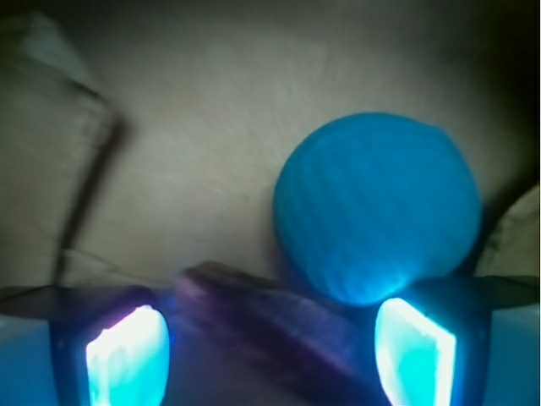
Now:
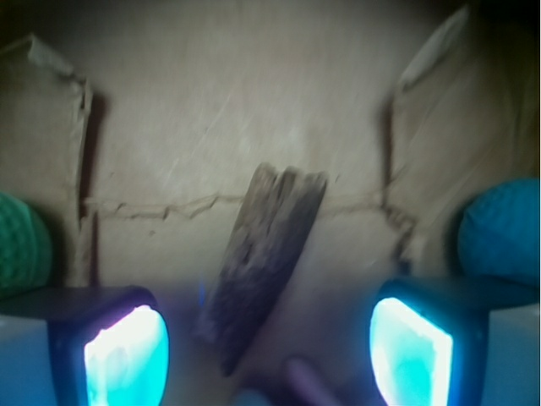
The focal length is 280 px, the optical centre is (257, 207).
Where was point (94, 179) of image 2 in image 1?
[87, 226]
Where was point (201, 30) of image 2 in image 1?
[273, 72]
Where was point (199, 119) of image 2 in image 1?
[244, 182]
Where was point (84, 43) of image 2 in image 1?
[120, 43]
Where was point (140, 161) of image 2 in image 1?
[155, 217]
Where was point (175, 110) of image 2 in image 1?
[217, 163]
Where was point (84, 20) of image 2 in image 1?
[126, 14]
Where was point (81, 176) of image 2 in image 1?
[71, 217]
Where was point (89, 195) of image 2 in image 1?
[75, 246]
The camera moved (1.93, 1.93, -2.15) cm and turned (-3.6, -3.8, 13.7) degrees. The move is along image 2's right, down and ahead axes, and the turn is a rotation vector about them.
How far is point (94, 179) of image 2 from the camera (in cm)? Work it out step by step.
In image 1: (87, 226)
Lens distortion: small
Without the rotation = (87, 226) rotated by (3.6, 3.8, -13.7) degrees = (119, 244)
Shift in y = 244 - 179 = 65 px
Pixels from centre = 244 - 207 = 37 px
Depth = (focal length · move down - pixels from centre · move ahead) / shift = (280 · 1.93 - 37 · (-2.15)) / 65 = (540.4 - (-79.55)) / 65 = 619.95 / 65 = 9.5 cm
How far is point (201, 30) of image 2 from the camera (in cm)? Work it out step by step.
In image 1: (273, 72)
Lens distortion: too large to triangulate
Estimated depth ≈ 9.5 cm
